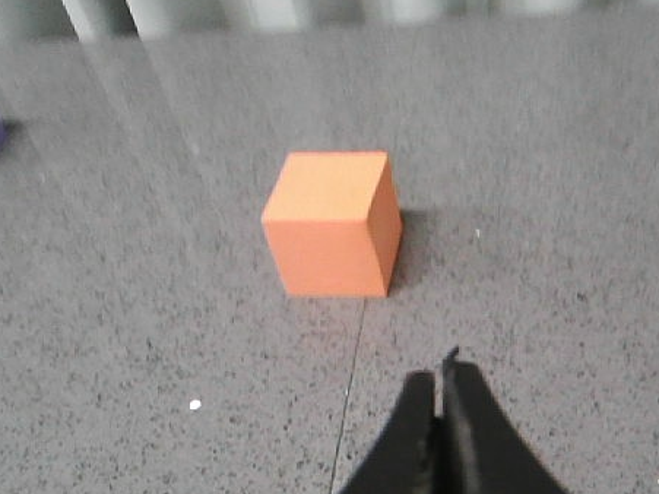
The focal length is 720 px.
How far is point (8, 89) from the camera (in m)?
0.651
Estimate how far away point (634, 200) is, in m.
0.457
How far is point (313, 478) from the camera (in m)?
0.338
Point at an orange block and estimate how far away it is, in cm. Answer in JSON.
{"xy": [333, 225], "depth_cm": 38.2}
